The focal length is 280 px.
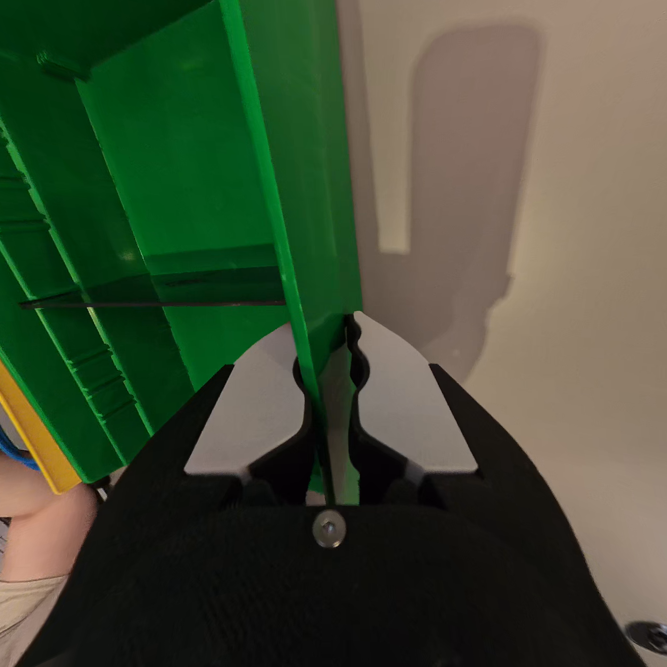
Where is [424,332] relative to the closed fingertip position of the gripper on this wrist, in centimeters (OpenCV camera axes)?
(5.7, 0.6, 2.7)

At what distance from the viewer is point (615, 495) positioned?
0.168 meters

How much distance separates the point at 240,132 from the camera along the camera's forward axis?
15.3cm

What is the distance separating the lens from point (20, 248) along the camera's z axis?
0.531 ft

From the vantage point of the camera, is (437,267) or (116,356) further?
(116,356)

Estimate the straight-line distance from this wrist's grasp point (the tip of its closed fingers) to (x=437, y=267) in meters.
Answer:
0.066

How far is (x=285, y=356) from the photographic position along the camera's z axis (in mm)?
100

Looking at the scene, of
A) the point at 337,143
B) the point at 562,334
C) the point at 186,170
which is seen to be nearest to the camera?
the point at 337,143

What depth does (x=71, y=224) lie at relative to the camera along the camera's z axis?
0.584 feet

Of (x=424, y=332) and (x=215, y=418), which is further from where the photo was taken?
(x=424, y=332)

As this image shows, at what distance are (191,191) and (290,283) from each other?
139 mm

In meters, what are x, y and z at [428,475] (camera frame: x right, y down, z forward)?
(0.021, 0.032, 0.063)

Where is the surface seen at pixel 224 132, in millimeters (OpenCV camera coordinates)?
(-60, -112, 156)

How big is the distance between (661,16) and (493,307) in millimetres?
112

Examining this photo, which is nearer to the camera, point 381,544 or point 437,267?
point 381,544

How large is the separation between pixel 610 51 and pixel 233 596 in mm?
193

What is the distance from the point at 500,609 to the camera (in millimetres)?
41

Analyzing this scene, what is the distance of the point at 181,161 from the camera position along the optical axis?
171 mm

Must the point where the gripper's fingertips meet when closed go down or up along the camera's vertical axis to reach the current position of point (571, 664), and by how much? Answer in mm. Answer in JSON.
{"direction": "down", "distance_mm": 50}

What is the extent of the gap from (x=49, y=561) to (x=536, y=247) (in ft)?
2.452

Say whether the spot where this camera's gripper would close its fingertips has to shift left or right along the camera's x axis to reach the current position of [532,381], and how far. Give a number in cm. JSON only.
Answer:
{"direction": "right", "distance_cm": 11.5}

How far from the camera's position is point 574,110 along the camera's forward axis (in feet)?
0.364

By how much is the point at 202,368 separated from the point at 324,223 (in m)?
0.183

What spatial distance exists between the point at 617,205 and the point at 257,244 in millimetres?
176

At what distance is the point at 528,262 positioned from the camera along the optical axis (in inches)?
5.40

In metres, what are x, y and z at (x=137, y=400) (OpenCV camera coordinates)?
(-0.152, 0.052, 0.218)

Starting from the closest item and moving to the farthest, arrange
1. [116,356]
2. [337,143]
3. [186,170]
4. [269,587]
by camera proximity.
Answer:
[269,587], [337,143], [186,170], [116,356]
